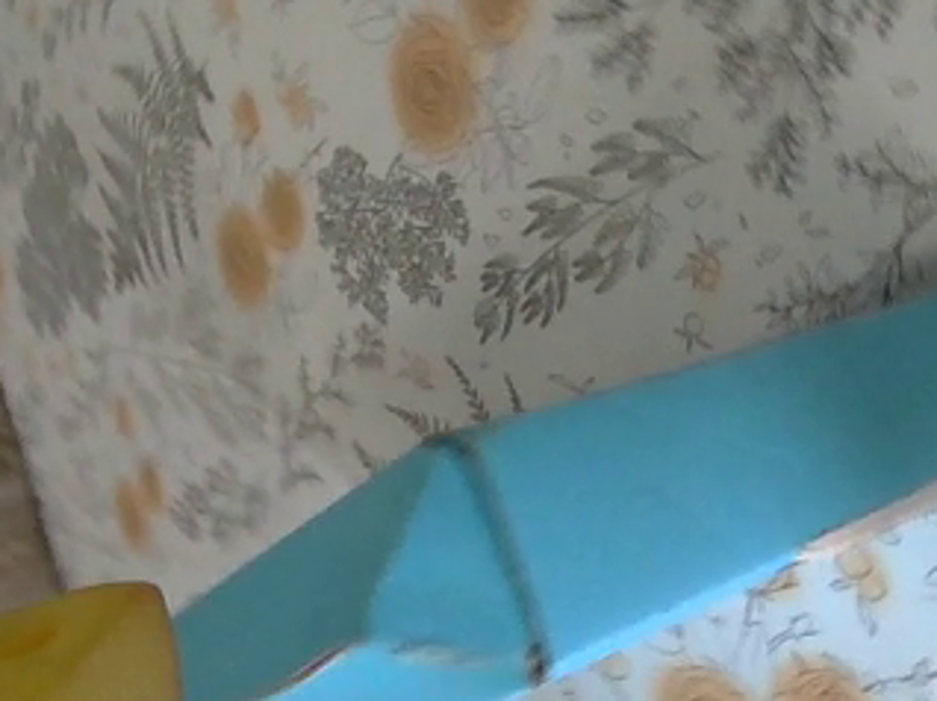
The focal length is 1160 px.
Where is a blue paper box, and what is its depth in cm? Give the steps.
Position in the image: (517, 552)
Edges: (537, 412), (635, 636)
Size in pixels = sqrt((635 - 537)**2 + (636 - 412)**2) = 244 px
Physical size ~ 2.9 cm
Distance from the camera = focal length * physical size / size in pixels = 1160 * 2.9 / 244 = 13.8 cm
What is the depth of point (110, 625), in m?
0.082
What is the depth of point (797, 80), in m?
0.246
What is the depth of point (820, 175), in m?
0.245
